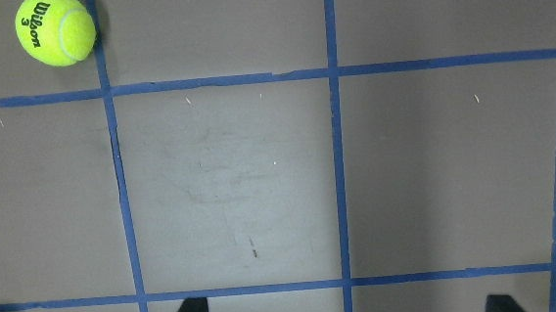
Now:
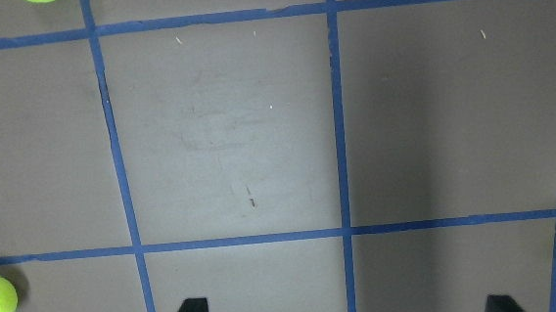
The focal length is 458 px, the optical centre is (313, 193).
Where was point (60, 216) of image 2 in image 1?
[67, 265]
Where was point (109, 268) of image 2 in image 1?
out of view
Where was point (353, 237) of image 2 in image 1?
[353, 288]
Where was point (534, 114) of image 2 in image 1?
[527, 173]
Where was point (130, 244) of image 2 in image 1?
[134, 292]
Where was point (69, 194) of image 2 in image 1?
[76, 243]
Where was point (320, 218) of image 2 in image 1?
[321, 269]
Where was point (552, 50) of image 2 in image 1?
[542, 113]
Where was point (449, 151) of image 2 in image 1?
[446, 206]
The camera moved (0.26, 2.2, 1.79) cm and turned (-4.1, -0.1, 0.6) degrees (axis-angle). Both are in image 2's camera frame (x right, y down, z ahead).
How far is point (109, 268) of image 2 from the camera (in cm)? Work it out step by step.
Same point in image 1: out of view, so can't triangulate
Estimated depth ≈ 52.8 cm
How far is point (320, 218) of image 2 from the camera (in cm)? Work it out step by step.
Same point in image 1: (321, 269)
Lens distortion: small
Corrected for the turn = (321, 269) rotated by (4.1, 0.1, -0.6) degrees = (322, 236)
Disparity in y = 236 - 218 = 18 px
Pixels from centre = 236 - 193 = 43 px
Depth = (focal length · move down - pixels from centre · move ahead) / disparity = (458 · 2.2 - 43 · 1.79) / 18 = (1007.6 - 76.97) / 18 = 930.63 / 18 = 51.7 cm
